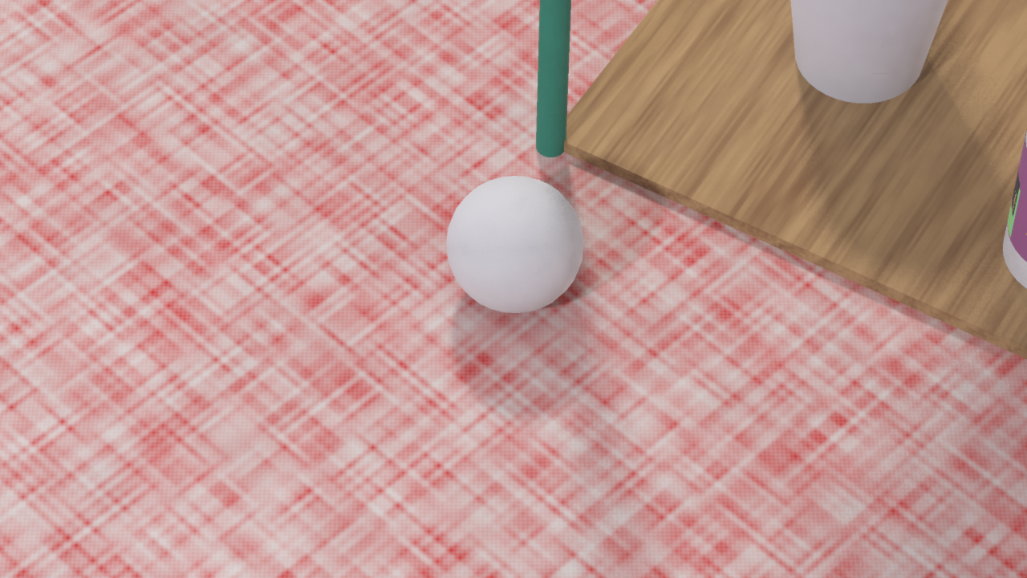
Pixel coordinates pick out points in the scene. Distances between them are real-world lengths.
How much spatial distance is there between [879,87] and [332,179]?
0.242 meters

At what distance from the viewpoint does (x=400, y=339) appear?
1287mm

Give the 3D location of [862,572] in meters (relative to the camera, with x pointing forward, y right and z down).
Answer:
(1.217, 0.137, 0.111)

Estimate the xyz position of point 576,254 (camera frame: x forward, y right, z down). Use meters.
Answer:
(1.270, 0.026, -0.014)

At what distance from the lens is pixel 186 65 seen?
138.3cm

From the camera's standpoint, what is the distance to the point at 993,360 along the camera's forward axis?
4.211ft

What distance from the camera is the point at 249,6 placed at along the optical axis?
1406 millimetres

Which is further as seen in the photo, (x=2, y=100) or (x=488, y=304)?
(x=2, y=100)

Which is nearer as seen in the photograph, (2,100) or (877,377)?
(877,377)

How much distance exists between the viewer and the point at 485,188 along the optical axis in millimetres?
1271

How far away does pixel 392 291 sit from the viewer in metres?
1.303

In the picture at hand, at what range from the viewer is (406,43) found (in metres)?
1.393

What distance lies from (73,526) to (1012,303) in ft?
1.305

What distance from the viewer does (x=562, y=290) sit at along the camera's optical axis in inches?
50.22

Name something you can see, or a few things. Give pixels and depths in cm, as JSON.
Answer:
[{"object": "ball", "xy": [514, 244], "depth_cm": 125.4}]

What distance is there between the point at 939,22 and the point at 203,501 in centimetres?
40.8

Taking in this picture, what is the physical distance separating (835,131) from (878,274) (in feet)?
0.268
